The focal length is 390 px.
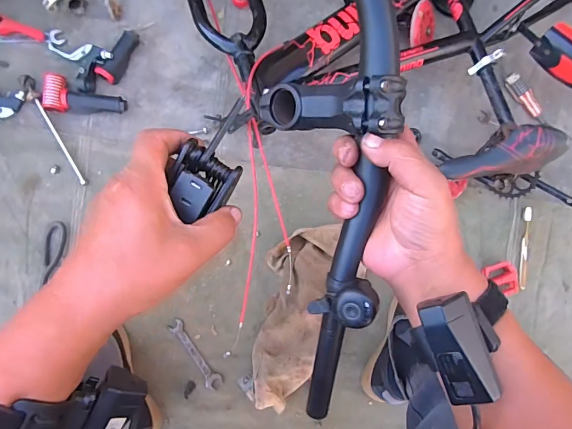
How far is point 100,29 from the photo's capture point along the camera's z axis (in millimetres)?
766

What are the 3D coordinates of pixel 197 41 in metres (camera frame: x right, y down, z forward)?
(-0.165, -0.328, 0.791)

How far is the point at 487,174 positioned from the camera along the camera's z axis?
0.693m

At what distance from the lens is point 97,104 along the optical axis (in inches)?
29.53

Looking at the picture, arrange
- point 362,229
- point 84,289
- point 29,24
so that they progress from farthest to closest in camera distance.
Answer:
point 29,24 → point 362,229 → point 84,289

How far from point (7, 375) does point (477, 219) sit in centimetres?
78.6

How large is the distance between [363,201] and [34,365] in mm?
238

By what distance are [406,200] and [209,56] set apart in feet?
2.114

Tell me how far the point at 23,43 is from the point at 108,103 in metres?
0.172

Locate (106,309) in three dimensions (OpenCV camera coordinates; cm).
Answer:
(-10.7, 5.8, 23.7)

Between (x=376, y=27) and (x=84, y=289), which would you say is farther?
(x=376, y=27)

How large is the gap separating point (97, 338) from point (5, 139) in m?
0.648

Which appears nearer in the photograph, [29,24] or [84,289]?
[84,289]

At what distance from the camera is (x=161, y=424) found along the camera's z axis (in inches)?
27.90

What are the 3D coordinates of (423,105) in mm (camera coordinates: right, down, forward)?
(292, -227, 820)

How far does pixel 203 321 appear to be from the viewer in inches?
29.05

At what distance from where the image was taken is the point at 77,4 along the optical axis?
73.6 centimetres

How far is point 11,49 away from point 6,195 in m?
0.255

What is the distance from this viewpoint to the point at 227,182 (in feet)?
0.950

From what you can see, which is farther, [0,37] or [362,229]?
[0,37]

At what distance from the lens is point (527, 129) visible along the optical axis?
0.644 m

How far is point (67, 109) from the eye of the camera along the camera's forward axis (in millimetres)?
734

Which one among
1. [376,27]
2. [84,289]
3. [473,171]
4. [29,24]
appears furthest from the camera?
[29,24]
